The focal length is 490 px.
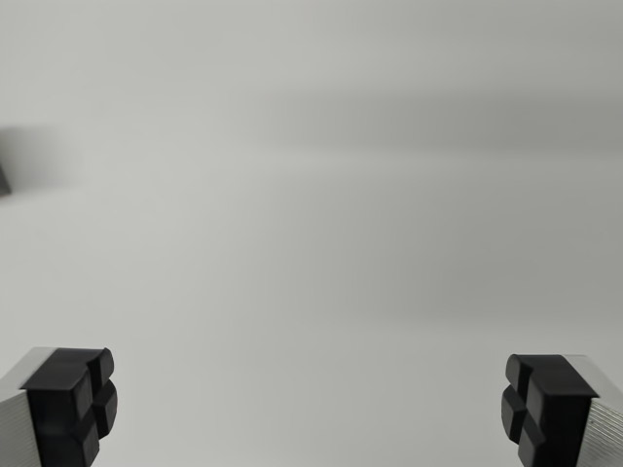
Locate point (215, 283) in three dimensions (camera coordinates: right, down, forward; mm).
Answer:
(-95, 45, 456)

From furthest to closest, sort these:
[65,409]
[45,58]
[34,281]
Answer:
[34,281] → [45,58] → [65,409]

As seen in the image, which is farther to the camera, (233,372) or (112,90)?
(233,372)

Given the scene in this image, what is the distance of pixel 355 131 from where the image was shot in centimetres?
43.1

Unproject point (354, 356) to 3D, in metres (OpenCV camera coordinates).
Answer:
(0.035, 0.117, 0.473)

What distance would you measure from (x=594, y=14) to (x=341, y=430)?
43.8 centimetres

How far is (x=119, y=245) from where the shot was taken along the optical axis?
44.8cm

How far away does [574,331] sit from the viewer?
1.544ft

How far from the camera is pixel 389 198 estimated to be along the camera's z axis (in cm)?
44.3

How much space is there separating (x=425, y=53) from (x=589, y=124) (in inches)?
6.14

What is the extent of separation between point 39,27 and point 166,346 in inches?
11.67

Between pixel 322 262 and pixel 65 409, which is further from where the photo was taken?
pixel 322 262

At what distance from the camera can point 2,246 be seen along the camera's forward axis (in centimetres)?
44.6

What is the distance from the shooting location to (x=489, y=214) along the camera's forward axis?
44.7 centimetres

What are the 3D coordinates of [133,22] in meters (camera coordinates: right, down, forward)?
(-0.152, -0.175, 0.410)

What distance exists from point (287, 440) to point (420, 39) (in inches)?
15.44

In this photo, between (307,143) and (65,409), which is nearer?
(65,409)

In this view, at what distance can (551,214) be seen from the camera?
0.448 meters

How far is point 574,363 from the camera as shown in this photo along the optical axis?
0.108 metres

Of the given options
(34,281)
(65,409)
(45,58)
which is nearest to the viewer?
(65,409)

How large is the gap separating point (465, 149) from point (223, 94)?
0.216 metres

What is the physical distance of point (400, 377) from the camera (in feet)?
1.570

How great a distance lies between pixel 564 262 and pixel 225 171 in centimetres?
32.0
